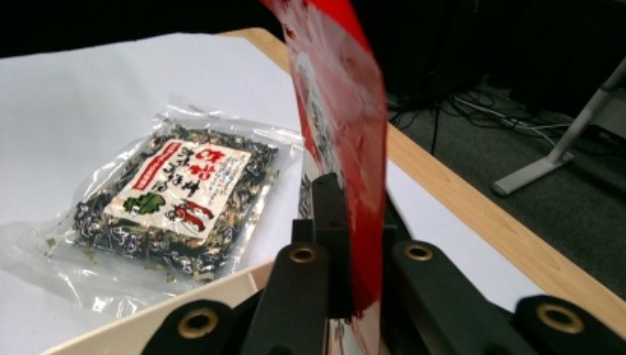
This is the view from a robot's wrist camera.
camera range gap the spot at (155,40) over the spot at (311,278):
21 inches
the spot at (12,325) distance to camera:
9 inches
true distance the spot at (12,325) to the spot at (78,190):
5 inches
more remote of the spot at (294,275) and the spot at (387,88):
The spot at (387,88)
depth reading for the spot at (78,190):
13 inches
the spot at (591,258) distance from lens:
45 inches
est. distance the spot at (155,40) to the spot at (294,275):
26 inches
